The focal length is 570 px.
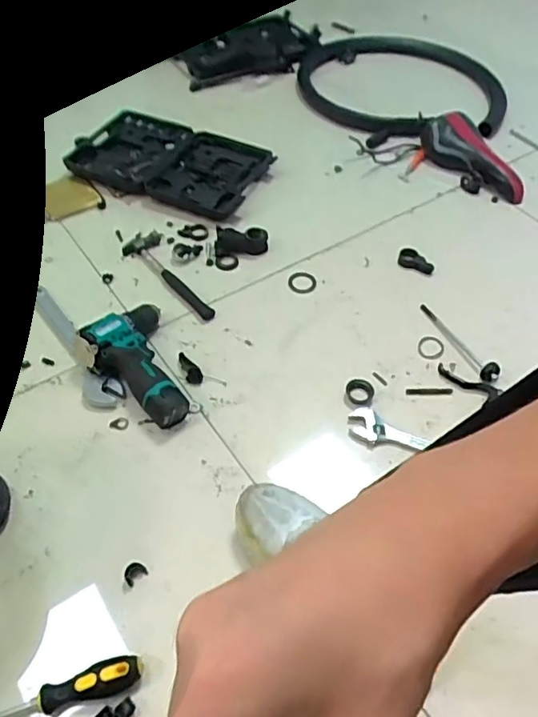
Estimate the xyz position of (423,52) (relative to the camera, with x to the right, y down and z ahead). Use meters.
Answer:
(0.385, -0.765, 1.412)

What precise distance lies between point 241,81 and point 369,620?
54.55 inches

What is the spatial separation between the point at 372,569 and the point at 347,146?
117.0cm

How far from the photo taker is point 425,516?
18.6 centimetres

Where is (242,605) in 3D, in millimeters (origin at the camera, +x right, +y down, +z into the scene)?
(-8, 76, 174)

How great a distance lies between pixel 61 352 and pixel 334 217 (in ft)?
2.066

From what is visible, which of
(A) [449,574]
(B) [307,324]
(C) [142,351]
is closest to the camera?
(A) [449,574]

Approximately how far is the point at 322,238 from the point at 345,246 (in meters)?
0.106

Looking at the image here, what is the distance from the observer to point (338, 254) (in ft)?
3.493

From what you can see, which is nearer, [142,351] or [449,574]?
[449,574]

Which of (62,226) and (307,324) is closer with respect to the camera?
(307,324)

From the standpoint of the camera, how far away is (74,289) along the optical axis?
97.1 centimetres

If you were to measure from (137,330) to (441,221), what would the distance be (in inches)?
25.25

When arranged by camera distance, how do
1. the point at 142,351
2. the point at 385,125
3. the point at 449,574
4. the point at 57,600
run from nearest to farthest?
1. the point at 449,574
2. the point at 57,600
3. the point at 142,351
4. the point at 385,125

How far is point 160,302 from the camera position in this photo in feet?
3.112

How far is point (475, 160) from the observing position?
3.820 ft

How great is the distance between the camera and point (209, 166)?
1.107 m

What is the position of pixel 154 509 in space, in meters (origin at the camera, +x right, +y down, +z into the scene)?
(-0.150, 0.199, 0.745)

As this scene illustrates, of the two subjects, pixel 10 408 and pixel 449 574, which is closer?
pixel 449 574

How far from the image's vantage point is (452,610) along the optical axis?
173mm

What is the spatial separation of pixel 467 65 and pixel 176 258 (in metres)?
0.989

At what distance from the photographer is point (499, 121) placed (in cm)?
139.2

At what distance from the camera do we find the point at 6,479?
751 millimetres
